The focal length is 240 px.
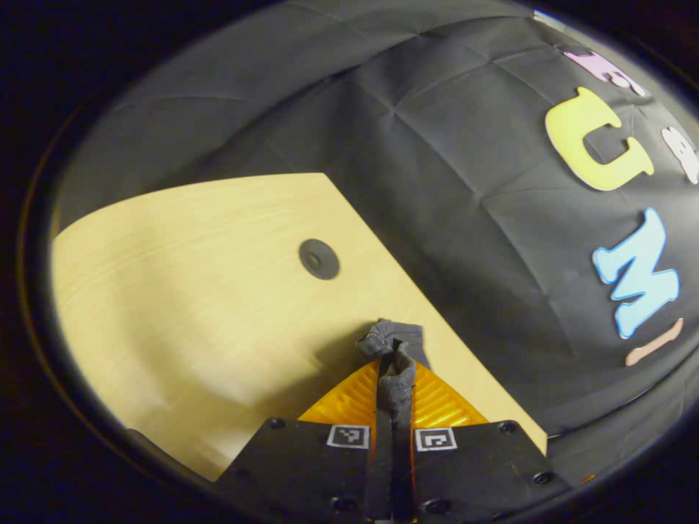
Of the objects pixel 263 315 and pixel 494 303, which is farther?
pixel 494 303

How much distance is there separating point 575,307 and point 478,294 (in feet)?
0.959

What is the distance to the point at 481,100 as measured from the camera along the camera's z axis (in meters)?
0.376

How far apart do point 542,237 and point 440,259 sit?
27.8 centimetres

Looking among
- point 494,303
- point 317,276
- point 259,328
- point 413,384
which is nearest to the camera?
point 413,384

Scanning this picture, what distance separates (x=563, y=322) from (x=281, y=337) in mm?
678

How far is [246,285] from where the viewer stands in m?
0.173

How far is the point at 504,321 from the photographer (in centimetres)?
51.6

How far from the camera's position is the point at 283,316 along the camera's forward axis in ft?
0.584

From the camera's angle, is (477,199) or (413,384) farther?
(477,199)

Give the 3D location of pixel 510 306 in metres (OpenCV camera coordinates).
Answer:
(0.419, 0.133, 0.495)

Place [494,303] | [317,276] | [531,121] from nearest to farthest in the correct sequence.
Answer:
[317,276] < [531,121] < [494,303]

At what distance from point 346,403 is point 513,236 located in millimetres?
549

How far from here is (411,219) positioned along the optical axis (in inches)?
22.95

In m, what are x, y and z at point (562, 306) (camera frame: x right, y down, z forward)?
(0.544, 0.131, 0.406)

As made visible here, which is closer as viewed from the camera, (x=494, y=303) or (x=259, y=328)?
(x=259, y=328)

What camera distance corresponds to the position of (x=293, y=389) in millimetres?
140

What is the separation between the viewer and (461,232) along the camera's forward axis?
51.9cm

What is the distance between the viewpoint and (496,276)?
0.499 metres

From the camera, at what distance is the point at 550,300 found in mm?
426

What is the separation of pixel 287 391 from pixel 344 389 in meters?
0.064

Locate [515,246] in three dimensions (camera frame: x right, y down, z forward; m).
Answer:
(0.390, -0.046, 0.452)

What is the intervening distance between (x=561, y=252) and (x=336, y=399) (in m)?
0.593
